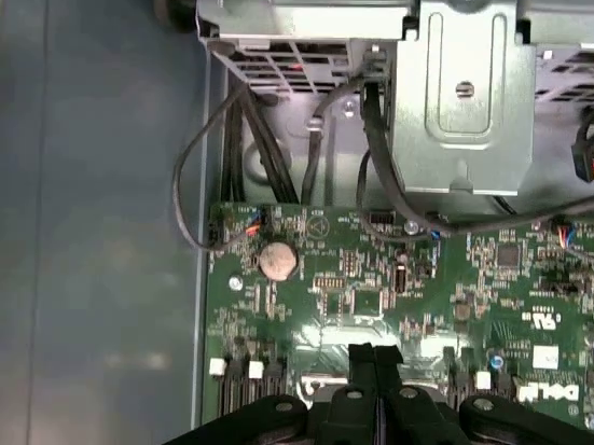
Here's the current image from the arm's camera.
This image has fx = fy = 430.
Suppose the metal drive cage is pushed on its left side, camera view. Does it slide toward the round coin battery at (278, 259)? Return JSON.
=> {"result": "no"}
Tearing strips off a print of this image starting at its bottom, which of the round coin battery at (278, 259) or the metal drive cage is torn away first? Return JSON.
=> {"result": "the round coin battery"}
Which side of the round coin battery at (278, 259) would I tap, left or right as seen in the image, to move it closer to the metal drive cage? Return JSON.
=> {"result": "left"}
If a level laser beam moves upward across the image from its bottom, which of the metal drive cage or the round coin battery at (278, 259) does it cross first? Return JSON.
=> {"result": "the round coin battery"}
Moving straight from the camera at a steady speed, which of the round coin battery at (278, 259) or the metal drive cage would be reached later? Return JSON.
=> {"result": "the round coin battery"}
